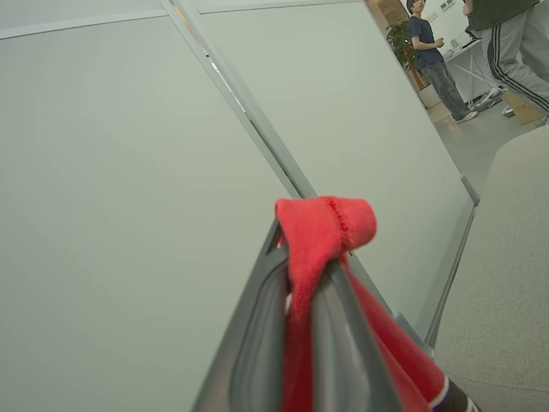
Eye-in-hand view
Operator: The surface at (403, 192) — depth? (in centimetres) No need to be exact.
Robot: Around 93 centimetres
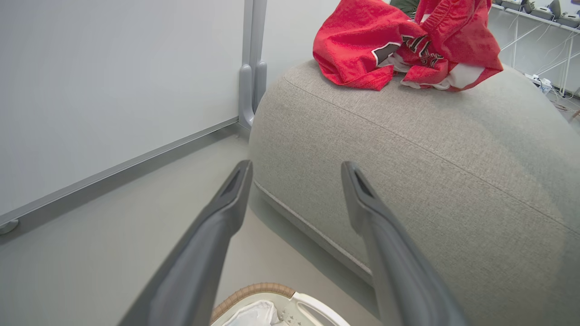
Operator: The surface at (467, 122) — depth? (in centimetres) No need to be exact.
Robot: Around 28 centimetres
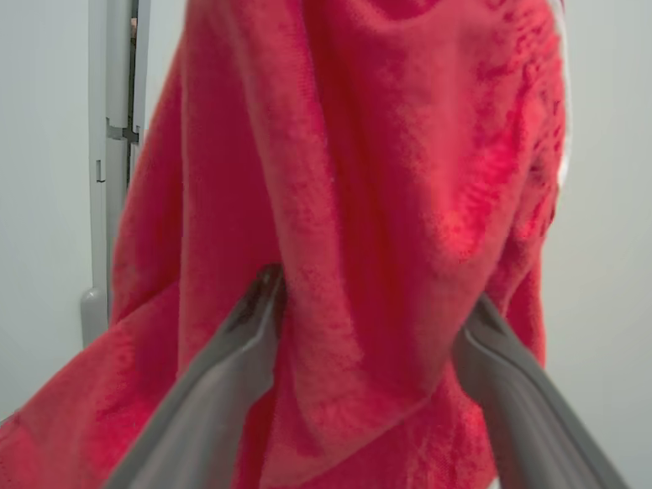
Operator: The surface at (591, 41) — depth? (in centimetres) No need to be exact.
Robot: Around 43 centimetres
